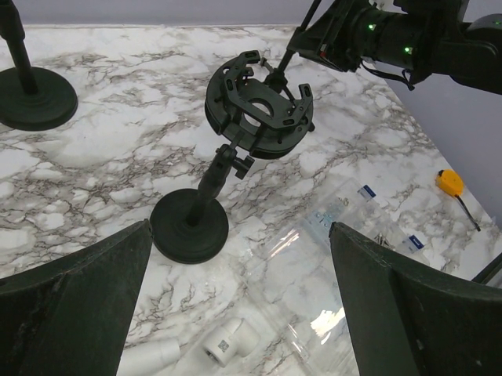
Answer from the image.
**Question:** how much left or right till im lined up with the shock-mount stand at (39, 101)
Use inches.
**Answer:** I need to move sideways to line up with the shock-mount stand at (39, 101), and the move is 11.5 in left.

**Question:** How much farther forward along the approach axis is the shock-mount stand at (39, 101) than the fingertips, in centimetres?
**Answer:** Depth-wise, along the approach, the shock-mount stand at (39, 101) lies in front of the fingers by 29.0 cm.

